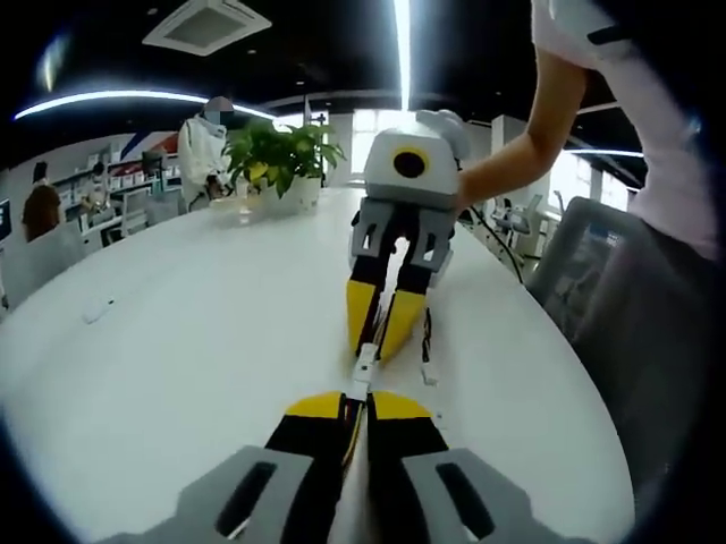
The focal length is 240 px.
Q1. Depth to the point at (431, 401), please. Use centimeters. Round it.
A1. 15 centimeters

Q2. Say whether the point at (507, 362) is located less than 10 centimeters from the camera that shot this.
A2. No

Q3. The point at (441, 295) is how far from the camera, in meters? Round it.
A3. 0.28 meters

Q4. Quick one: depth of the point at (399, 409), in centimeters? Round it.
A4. 9 centimeters

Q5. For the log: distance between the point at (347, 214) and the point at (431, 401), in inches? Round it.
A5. 26 inches

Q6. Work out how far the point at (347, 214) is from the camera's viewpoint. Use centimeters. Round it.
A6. 73 centimeters

